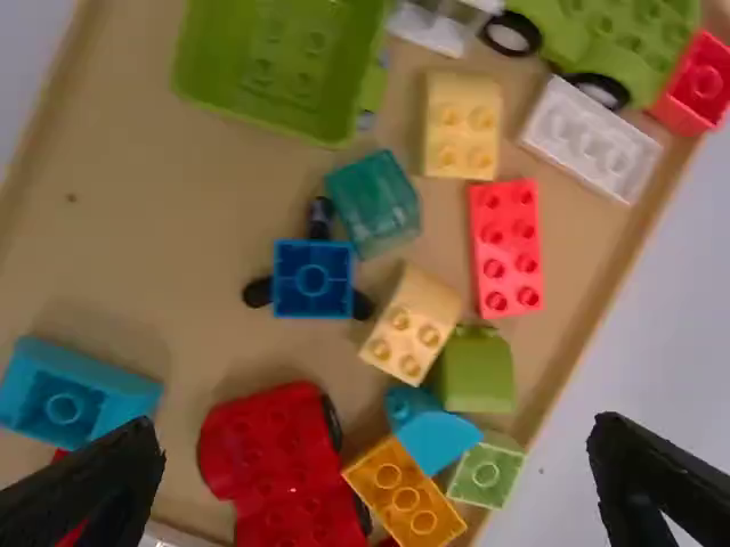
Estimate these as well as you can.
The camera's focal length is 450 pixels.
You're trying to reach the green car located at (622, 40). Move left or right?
right
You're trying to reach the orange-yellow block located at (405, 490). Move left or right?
right
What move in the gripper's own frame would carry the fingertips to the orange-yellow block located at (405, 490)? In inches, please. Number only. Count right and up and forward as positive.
0.6, -4.5, 3.0
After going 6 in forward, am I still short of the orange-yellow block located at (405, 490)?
no
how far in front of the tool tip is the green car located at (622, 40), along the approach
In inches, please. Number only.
5.6
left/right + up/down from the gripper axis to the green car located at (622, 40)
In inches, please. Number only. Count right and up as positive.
4.1, 3.2
